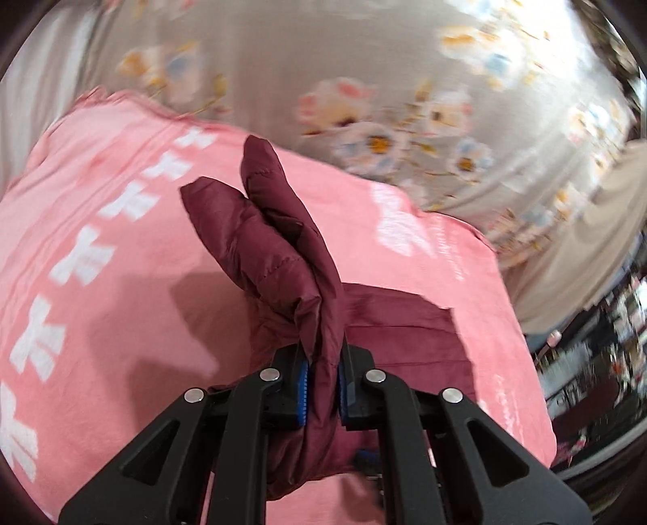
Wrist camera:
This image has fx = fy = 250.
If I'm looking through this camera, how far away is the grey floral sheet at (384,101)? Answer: 20.4in
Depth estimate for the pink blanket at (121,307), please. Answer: 9.0in
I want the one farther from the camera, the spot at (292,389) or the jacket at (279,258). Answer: The jacket at (279,258)
